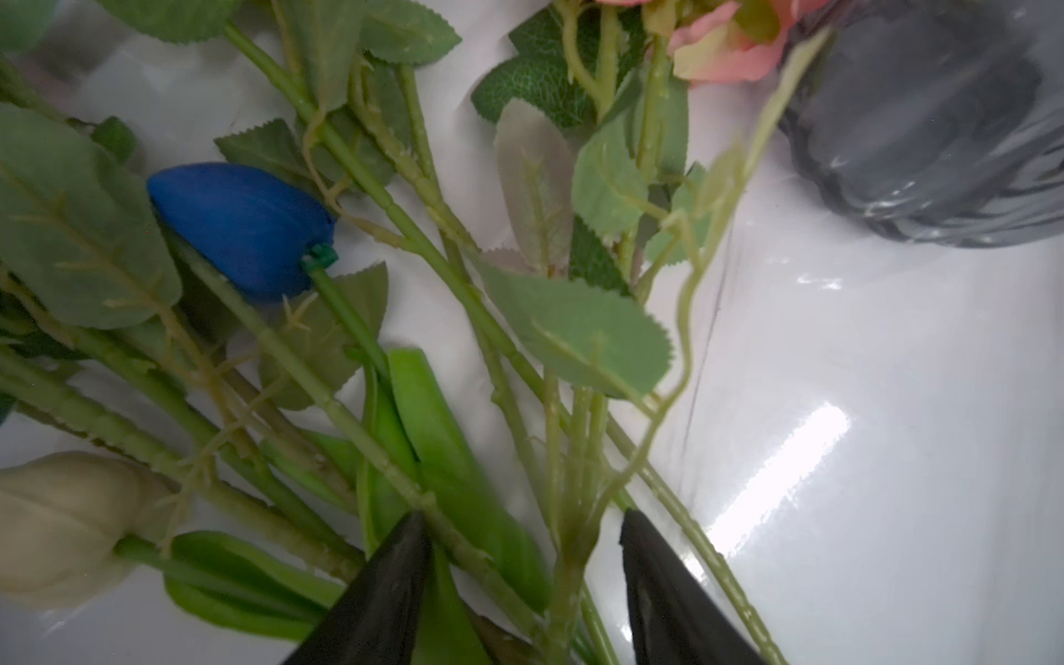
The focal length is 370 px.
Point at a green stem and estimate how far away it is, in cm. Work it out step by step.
Pixel: (467, 555)
Endpoints: (179, 238), (540, 633)
Apparent span = √((540 − 179)² + (633 − 238)²) = 535 px
Real span ≈ 13.8 cm
Distance = focal length × real span ÷ apparent span = 370 × 13.8 ÷ 535 = 9.5 cm
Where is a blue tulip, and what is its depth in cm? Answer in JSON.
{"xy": [252, 223], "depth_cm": 10.0}
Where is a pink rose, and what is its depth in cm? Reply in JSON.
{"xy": [715, 54], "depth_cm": 9.7}
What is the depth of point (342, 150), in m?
0.110
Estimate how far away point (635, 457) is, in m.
0.115
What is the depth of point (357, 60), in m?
0.110
